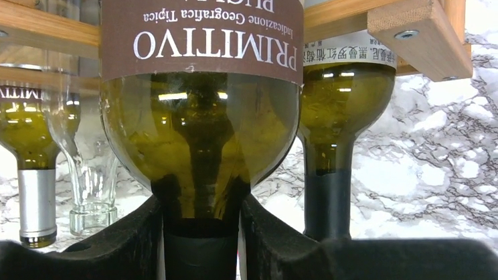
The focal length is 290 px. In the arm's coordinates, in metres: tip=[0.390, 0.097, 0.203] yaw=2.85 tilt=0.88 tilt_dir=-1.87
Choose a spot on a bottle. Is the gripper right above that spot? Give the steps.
Bottle: pixel (201, 59)
Spot straight below the gripper: (205, 190)
Gap right in the picture ≈ 0.001 m
Gap up in the picture ≈ 0.047 m
Picture right, in the arm's axes = (cos(yaw), sin(yaw)) = (cos(2.85), sin(2.85)) = (-0.958, 0.287)
Picture up, in the arm's axes = (-sin(yaw), cos(yaw)) = (-0.287, -0.958)
Move = gap right * picture right + gap up * picture up = 0.001 * (-0.958, 0.287) + 0.047 * (-0.287, -0.958) = (-0.014, -0.045) m
Target = tip + move = (0.390, 0.097) + (-0.014, -0.045) = (0.376, 0.052) m
Length of the move = sqrt((-0.014)^2 + (-0.045)^2) = 0.047 m
Lined up (within 0.02 m)? 0.047 >= 0.02, so no
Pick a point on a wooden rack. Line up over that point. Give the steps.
Wooden rack: pixel (413, 19)
Spot straight below the gripper: (205, 190)
Gap right in the picture ≈ 0.073 m
Gap up in the picture ≈ 0.063 m
Picture right, in the arm's axes = (cos(yaw), sin(yaw)) = (cos(2.85), sin(2.85)) = (-0.958, 0.287)
Picture up, in the arm's axes = (-sin(yaw), cos(yaw)) = (-0.287, -0.958)
Move = gap right * picture right + gap up * picture up = 0.073 * (-0.958, 0.287) + 0.063 * (-0.287, -0.958) = (-0.088, -0.039) m
Target = tip + move = (0.390, 0.097) + (-0.088, -0.039) = (0.302, 0.058) m
Length of the move = sqrt((-0.088)^2 + (-0.039)^2) = 0.096 m
Lined up before the move (within 0.02 m)? 0.096 >= 0.02, so no
